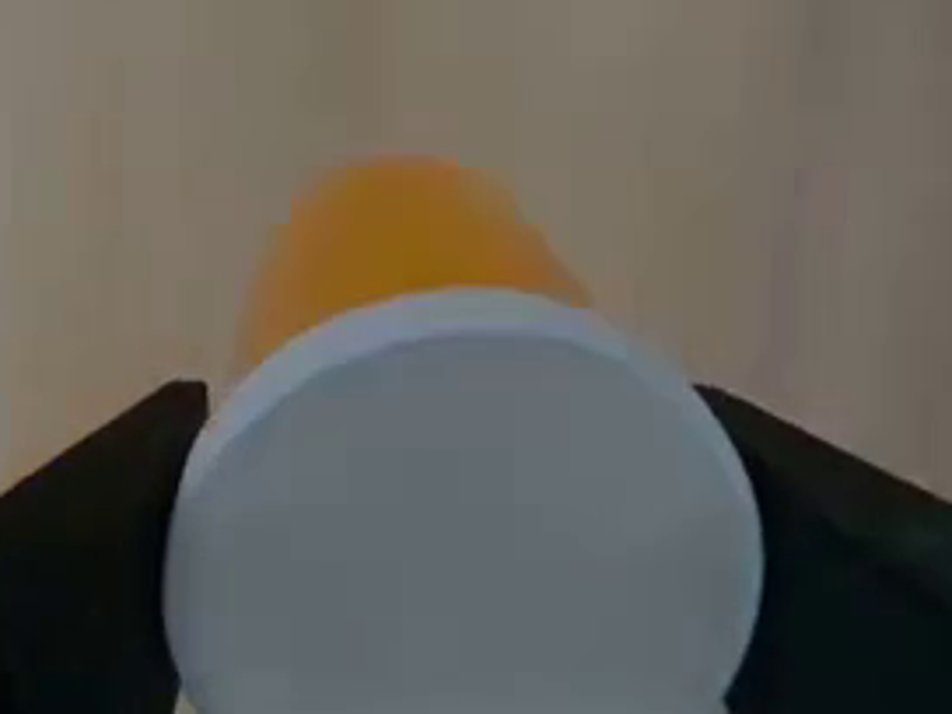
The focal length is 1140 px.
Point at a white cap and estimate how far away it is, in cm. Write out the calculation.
Pixel: (467, 533)
Opposite edges: (169, 561), (761, 561)
Size in the image = 761 - 169 = 592 px
Real size ≈ 4.3 cm
Distance from the camera = focal length · real size / size in the image = 1140 · 4.3 / 592 = 8.3 cm
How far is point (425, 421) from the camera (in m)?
0.080
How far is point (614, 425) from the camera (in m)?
0.080
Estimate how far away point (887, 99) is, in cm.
25.2
